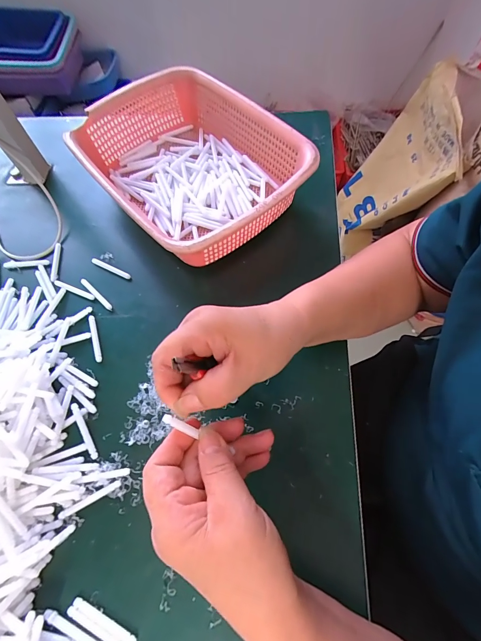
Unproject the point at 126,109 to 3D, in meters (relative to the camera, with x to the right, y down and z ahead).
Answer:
(-0.159, -0.293, 0.437)

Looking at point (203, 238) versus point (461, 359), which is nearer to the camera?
point (461, 359)

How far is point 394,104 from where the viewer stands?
140.2 centimetres

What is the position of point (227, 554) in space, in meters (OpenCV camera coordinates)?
(-0.007, 0.130, 0.176)

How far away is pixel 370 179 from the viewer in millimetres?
1096

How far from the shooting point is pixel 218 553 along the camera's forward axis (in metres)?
0.176

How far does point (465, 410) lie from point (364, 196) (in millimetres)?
1087

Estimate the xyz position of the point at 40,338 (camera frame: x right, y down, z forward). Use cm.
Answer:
(-22.4, 2.1, 35.3)

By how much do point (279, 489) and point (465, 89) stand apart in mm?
1157

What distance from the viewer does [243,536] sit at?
0.591ft

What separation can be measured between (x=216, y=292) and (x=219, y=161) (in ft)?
0.647

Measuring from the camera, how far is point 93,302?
0.381 meters

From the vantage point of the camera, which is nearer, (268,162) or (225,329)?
(225,329)

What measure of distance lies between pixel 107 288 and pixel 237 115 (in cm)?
28.6

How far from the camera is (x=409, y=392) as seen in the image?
0.428 metres

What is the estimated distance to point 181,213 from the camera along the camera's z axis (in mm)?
408

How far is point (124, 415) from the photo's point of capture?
32.4cm

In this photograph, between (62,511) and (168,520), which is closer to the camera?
(168,520)

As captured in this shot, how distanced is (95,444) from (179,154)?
0.396m

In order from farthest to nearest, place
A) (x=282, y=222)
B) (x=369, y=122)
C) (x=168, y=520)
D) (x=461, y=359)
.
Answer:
1. (x=369, y=122)
2. (x=282, y=222)
3. (x=461, y=359)
4. (x=168, y=520)

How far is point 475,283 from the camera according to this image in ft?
0.739

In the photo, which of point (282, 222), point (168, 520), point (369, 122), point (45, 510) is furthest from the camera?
point (369, 122)

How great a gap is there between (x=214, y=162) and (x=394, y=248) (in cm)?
27.4
